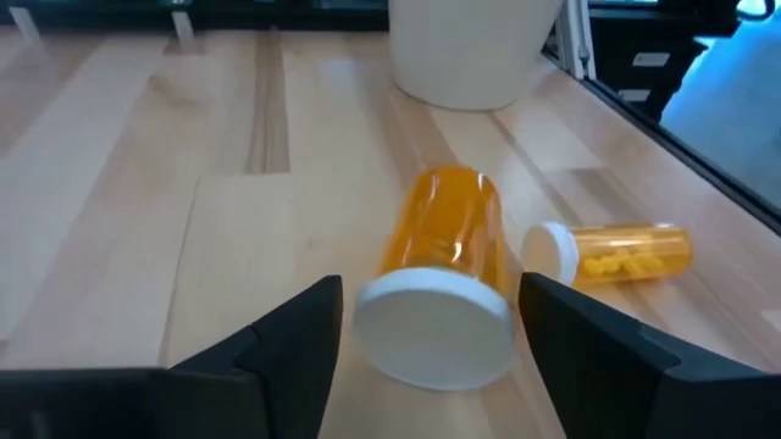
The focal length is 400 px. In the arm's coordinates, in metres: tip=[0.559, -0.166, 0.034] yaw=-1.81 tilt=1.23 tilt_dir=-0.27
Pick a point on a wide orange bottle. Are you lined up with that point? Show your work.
Wide orange bottle: pixel (432, 318)
Spot straight below the gripper: (431, 292)
Error right in the image ≈ -0.001 m
Error up in the image ≈ -0.009 m
Image right, in the arm's axes = (cos(yaw), sin(yaw)) = (cos(-1.81), sin(-1.81)) = (-0.237, -0.972)
Image up, in the arm's axes = (-sin(yaw), cos(yaw)) = (0.972, -0.237)
Move = error right × image right + error up × image up = -0.001 × (-0.237, -0.972) + (-0.009) × (0.972, -0.237) = (-0.009, 0.003) m
Goal = tip + move = (0.559, -0.166) + (-0.009, 0.003) = (0.550, -0.163) m
Length of the move = √((-0.009)² + 0.003²) = 0.009 m
Lined up (within 0.02 m)? 0.009 < 0.02, so yes
